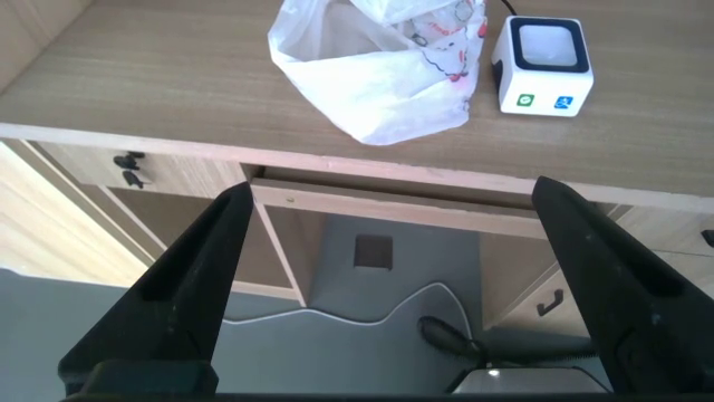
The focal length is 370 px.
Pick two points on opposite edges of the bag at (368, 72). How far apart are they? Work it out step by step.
Real size ≈ 22.5 cm
Opposite edges: (283, 72), (476, 72)
Size in the image = 476 − 283 = 193 px
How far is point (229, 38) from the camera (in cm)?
54.2
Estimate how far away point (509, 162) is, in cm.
42.3
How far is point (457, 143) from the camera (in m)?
0.437
